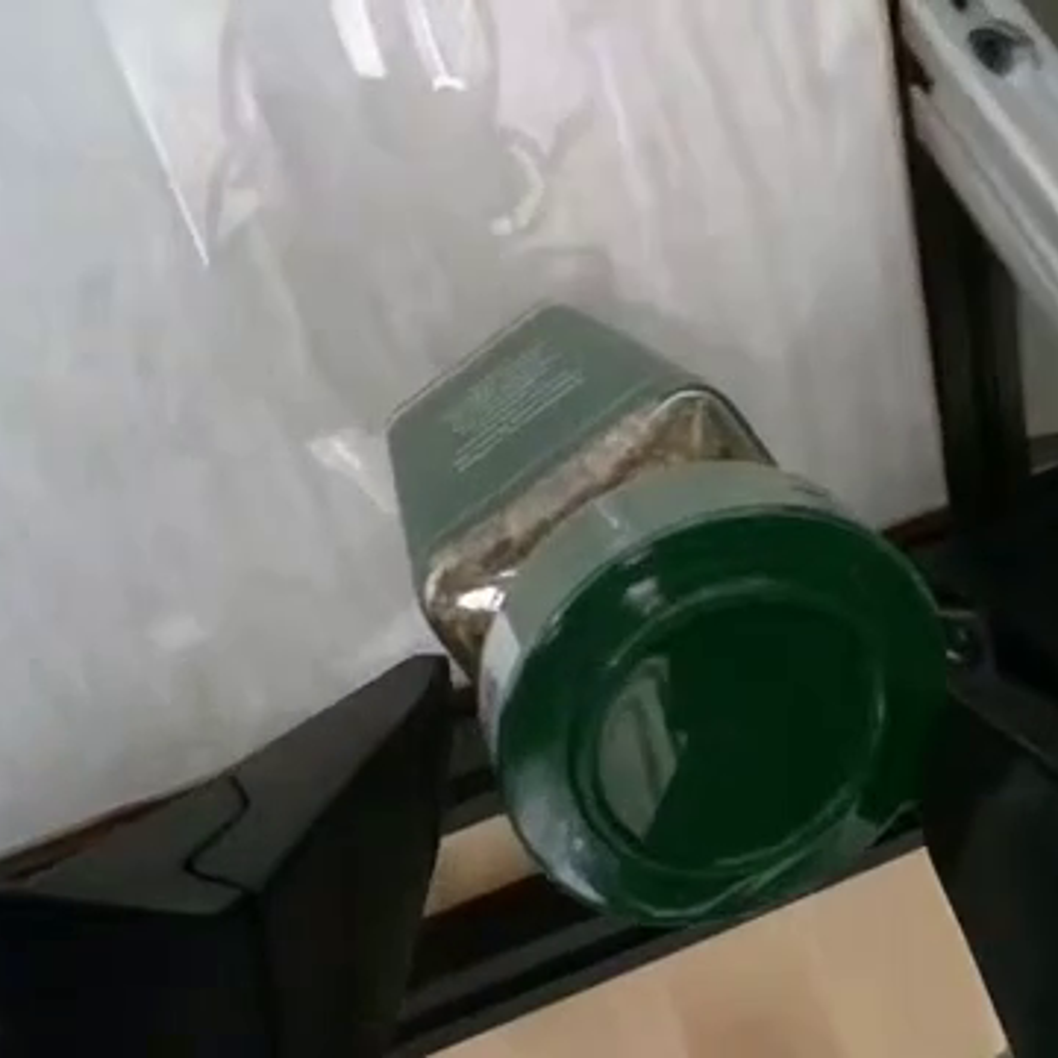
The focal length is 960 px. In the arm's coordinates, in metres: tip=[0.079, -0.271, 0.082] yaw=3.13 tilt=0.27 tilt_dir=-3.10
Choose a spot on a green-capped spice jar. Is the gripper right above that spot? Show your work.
Green-capped spice jar: pixel (683, 677)
Going straight down, the gripper lands at: (687, 703)
Gap right in the picture ≈ -0.007 m
Gap up in the picture ≈ 0.013 m
Picture right, in the arm's axes = (cos(yaw), sin(yaw)) = (cos(3.13), sin(3.13)) = (-1.000, 0.012)
Picture up, in the arm's axes = (-sin(yaw), cos(yaw)) = (-0.012, -1.000)
Move = gap right × picture right + gap up × picture up = -0.007 × (-1.000, 0.012) + 0.013 × (-0.012, -1.000) = (0.007, -0.013) m
Goal = tip + move = (0.079, -0.271) + (0.007, -0.013) = (0.086, -0.284) m
Length of the move = √(0.007² + (-0.013)²) = 0.015 m
Lined up (within 0.02 m)? 0.015 < 0.02, so yes
